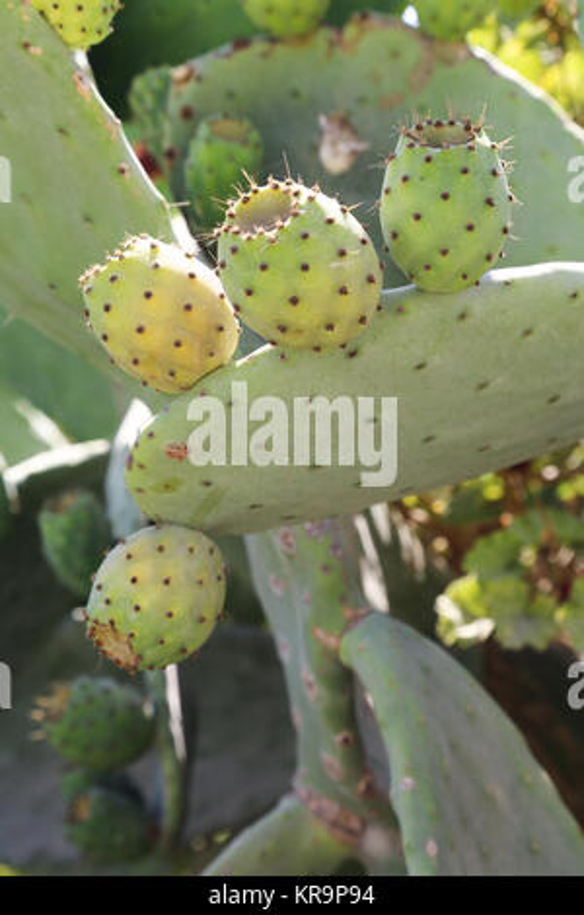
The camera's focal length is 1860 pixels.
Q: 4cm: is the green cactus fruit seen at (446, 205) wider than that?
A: Yes
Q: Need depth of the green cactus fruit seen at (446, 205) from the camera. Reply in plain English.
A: 74cm or so.
